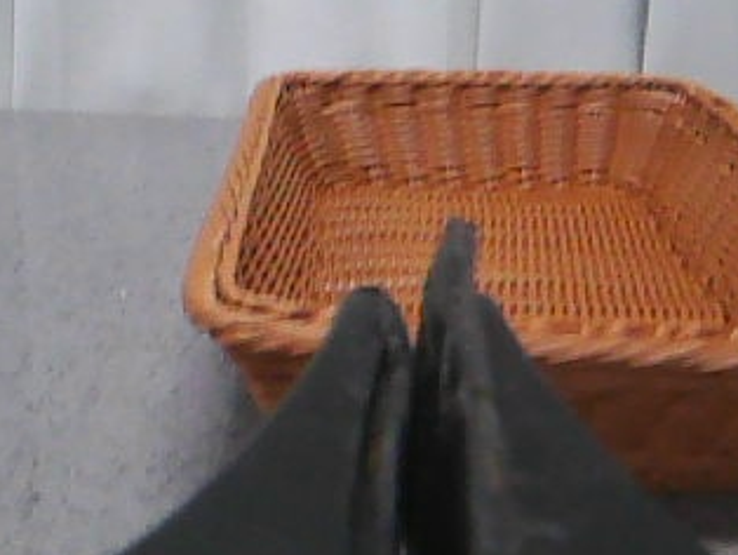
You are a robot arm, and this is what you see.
[INFO] the surface at <374, 358> distance to camera: 107mm
[INFO] the surface at <374, 328> distance to camera: 114mm
[INFO] the surface at <74, 31> distance to camera: 780mm
